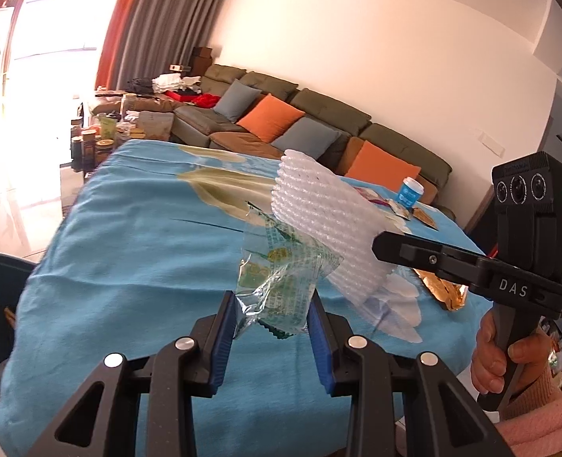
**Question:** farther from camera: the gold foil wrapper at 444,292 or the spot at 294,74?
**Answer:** spot at 294,74

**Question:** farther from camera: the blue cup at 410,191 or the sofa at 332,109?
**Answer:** sofa

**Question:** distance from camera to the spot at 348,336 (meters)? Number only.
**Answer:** 0.079

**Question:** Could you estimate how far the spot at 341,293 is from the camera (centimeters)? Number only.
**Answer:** 21.6

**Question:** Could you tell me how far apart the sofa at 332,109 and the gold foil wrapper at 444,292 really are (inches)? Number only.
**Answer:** 73.5

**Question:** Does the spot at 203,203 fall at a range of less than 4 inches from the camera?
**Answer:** No

